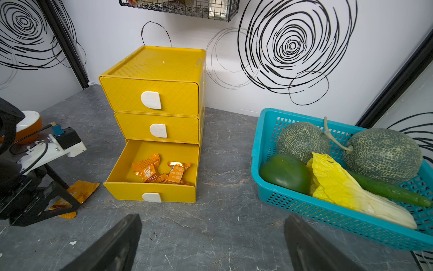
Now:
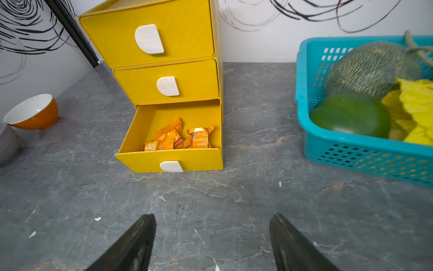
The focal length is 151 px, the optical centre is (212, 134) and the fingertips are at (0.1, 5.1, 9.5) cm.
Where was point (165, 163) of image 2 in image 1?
[147, 194]
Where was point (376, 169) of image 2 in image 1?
[302, 211]
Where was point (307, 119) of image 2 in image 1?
[256, 171]
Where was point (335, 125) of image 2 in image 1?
[276, 178]
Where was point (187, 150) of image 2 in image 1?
[168, 185]
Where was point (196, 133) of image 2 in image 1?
[174, 167]
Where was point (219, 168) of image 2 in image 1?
[192, 201]
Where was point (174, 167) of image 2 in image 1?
[154, 198]
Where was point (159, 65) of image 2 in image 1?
[155, 115]
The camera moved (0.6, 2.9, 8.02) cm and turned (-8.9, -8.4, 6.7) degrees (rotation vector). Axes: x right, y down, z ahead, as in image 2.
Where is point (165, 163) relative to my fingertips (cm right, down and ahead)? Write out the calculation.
Same point in image 1: (147, 194)
Lens distortion: small, but non-square pixels can throw off triangulation
Depth ~ 25.7 cm
Right of the camera ~ -7.9 cm
Down from the camera ~ 4.6 cm
Offset = (right, down, depth) - fingertips = (-7.9, 4.6, 25.7) - (0.1, 5.1, 9.5) = (-8.0, -0.5, 16.2) cm
Between the fingers? no
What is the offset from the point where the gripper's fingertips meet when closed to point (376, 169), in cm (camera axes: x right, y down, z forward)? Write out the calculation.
Same point in image 1: (302, 211)
Lens distortion: small
With the camera's turn undone = (302, 211) rotated by (8.9, 8.4, -6.7) degrees = (336, 177)
Parallax in x = 336 - 376 = -40 px
Pixels from centre = 336 - 212 = 124 px
Depth = (focal length * move right - pixels from centre * move ahead) / parallax = (151 * 0.6 - 124 * 8.02) / (-40) = (90.6 - 994.48) / (-40) = -903.88 / (-40) = 22.6 cm
Right of the camera ~ 24.7 cm
Down from the camera ~ 4.8 cm
Offset = (right, down, depth) - fingertips = (24.7, 4.8, 22.6) - (0.1, 5.1, 9.5) = (24.6, -0.3, 13.1) cm
Between the fingers? no
